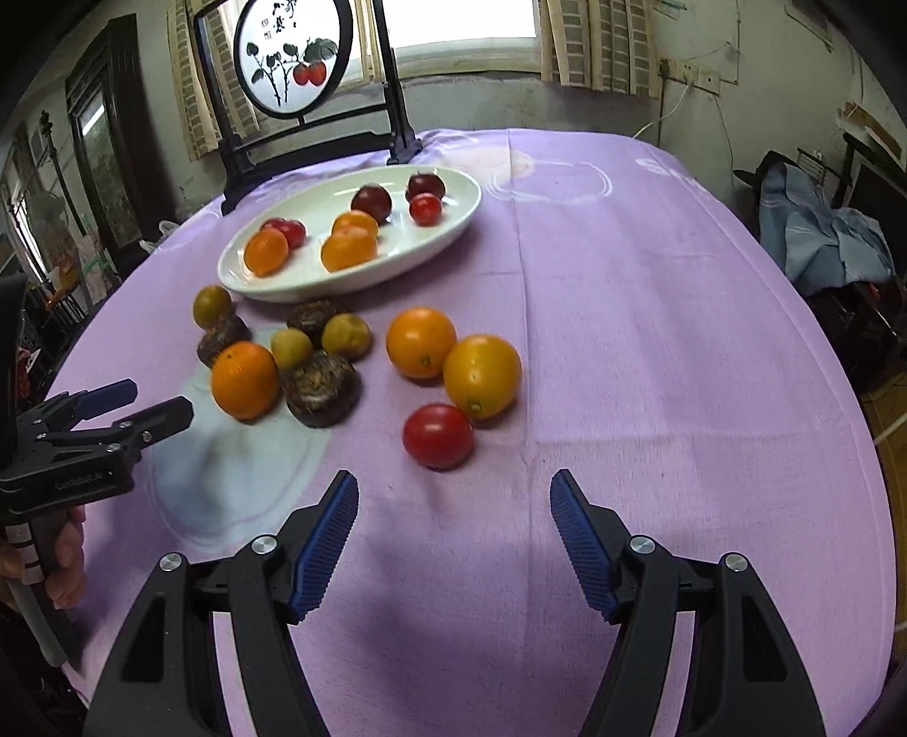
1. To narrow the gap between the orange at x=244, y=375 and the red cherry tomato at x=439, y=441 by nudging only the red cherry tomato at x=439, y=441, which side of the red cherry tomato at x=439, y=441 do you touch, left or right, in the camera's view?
right
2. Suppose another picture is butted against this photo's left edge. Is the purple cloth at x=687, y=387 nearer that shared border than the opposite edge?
no
